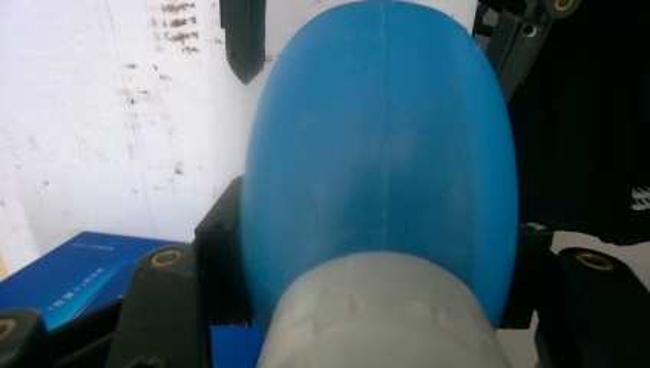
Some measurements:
- The surface at column 387, row 273 or the surface at column 5, row 108, farther from camera?
- The surface at column 5, row 108.
- The pale cap located at column 384, row 318 or the surface at column 377, row 22, farther from camera?
- The surface at column 377, row 22.
- The surface at column 173, row 40 or the bottle located at column 384, row 146, farther from camera?
- The surface at column 173, row 40.
- At what distance from the camera does the surface at column 509, row 184 appear? I need it in inches.
- About 2.8 in.
- Give me the range from the camera to the surface at column 600, row 256. I need it in inches.
- About 2.9 in.
- Compute the depth of the surface at column 334, row 63 in camera coordinates. I need it in inches.
- About 2.8 in.
